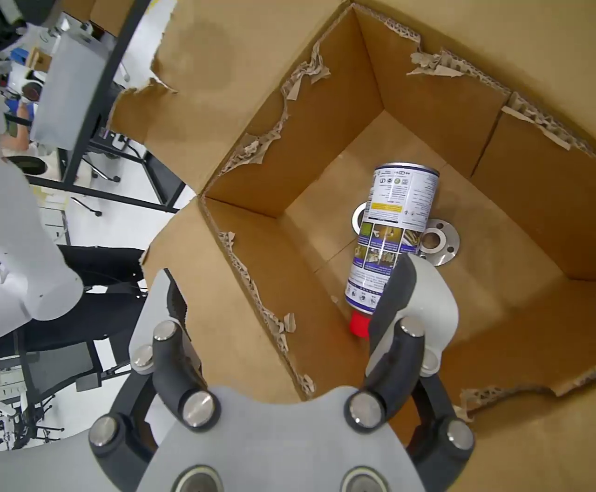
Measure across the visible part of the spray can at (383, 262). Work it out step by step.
Real size ≈ 20.0 cm
Endpoints: (364, 336), (409, 163)
Size in pixels = √((409 - 364)² + (336 - 163)²) = 179 px
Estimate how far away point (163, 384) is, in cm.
6.4
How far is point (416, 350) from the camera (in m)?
0.071
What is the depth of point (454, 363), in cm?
21.4
